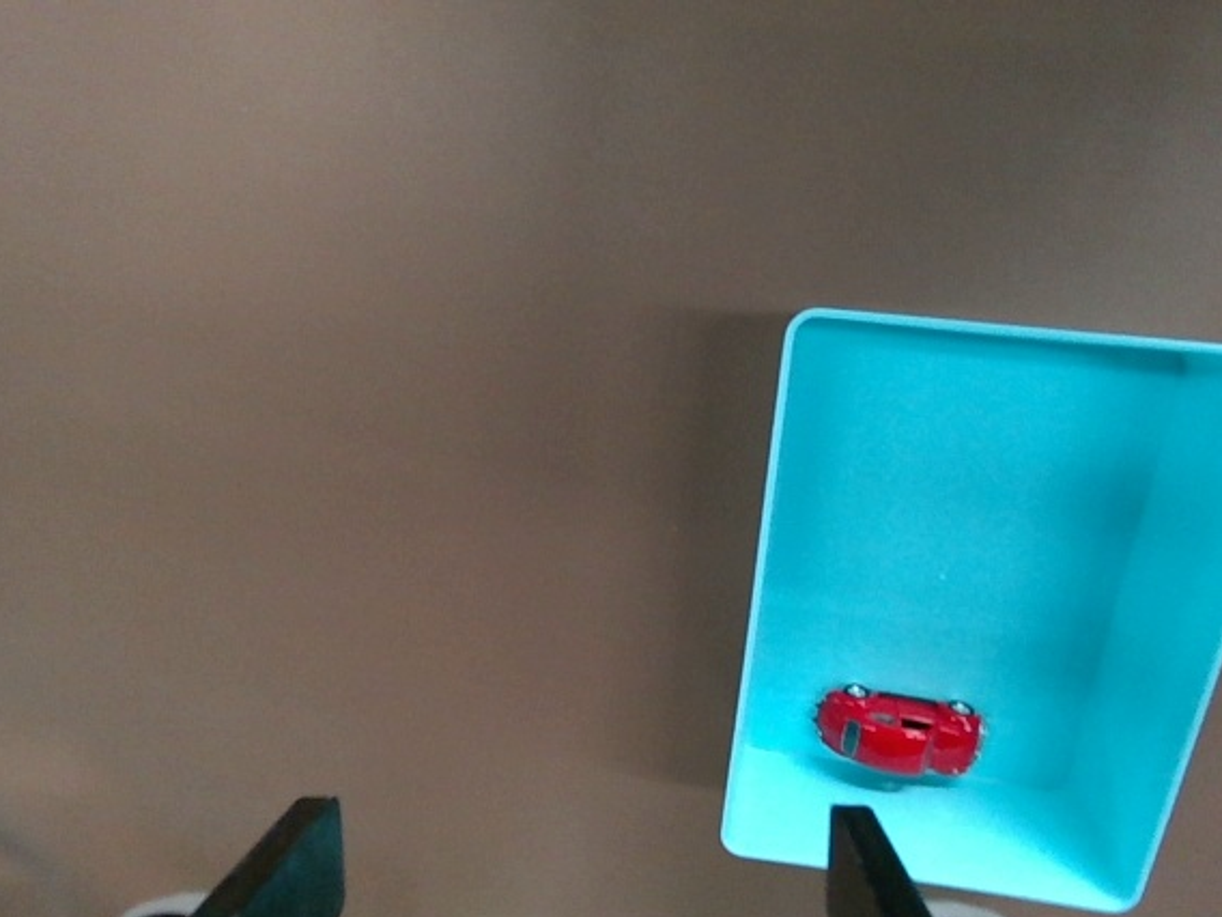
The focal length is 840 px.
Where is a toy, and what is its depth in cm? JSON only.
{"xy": [891, 732], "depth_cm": 50.0}
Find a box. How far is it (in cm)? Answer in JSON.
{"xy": [1016, 522], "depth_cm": 48.8}
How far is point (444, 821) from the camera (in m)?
0.602
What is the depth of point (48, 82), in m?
0.480
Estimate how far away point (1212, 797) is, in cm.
52.9
